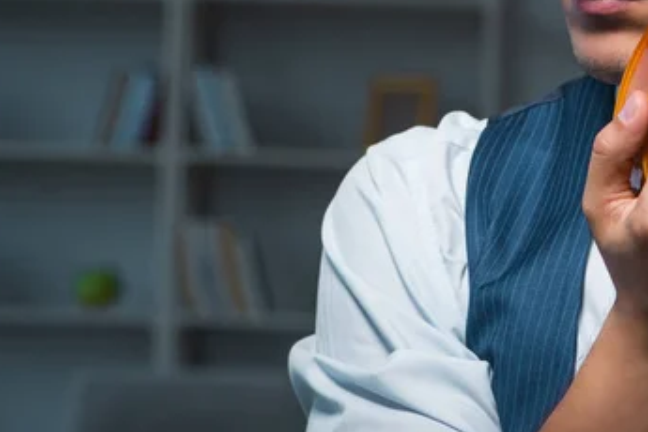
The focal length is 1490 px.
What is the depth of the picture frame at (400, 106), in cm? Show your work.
Endpoints: (365, 111), (437, 111)
Actual size ≈ 23.8 cm
Size in the image = 437 - 365 = 72 px
Distance = focal length × actual size / size in the image = 1490 × 23.8 / 72 = 492.5 cm
